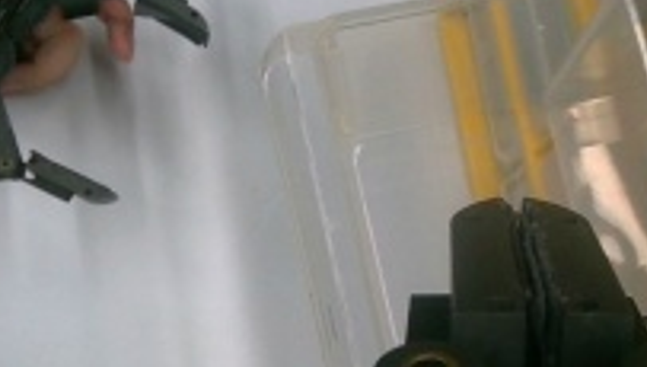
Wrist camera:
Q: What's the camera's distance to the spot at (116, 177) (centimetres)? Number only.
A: 44.5
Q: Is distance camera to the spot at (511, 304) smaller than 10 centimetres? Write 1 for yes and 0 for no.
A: 1
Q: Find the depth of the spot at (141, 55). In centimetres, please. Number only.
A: 46.0
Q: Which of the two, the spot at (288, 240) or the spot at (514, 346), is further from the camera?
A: spot at (288, 240)
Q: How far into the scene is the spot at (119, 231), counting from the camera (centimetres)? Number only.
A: 43.8
